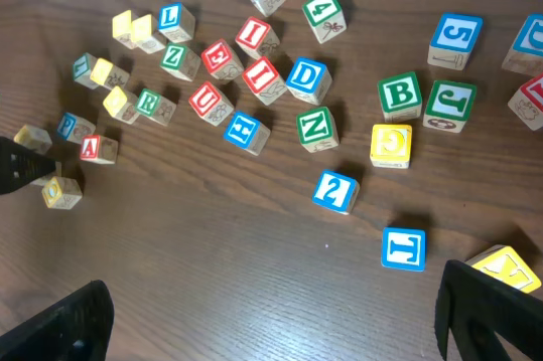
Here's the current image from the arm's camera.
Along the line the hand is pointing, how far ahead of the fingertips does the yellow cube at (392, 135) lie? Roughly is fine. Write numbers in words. one hundred eighty-two millimetres
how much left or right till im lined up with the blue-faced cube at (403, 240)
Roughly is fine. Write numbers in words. one hundred four millimetres to the right
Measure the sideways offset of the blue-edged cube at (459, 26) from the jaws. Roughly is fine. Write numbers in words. one hundred fifty-three millimetres to the right
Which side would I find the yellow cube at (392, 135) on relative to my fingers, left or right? right
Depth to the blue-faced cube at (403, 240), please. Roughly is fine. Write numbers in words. two hundred forty-seven millimetres
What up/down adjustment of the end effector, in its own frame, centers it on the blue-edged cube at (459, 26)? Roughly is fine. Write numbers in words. seventy-five millimetres up
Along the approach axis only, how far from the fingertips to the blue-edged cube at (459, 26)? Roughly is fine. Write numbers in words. two hundred thirteen millimetres
